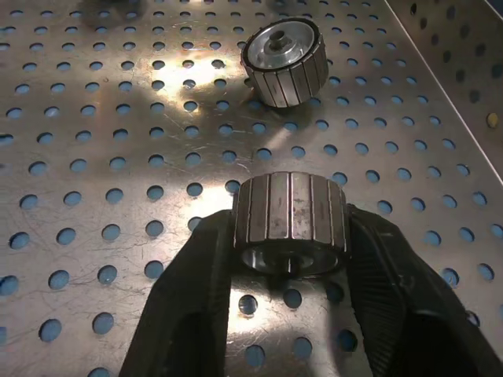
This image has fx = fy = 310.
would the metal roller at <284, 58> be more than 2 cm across Yep.
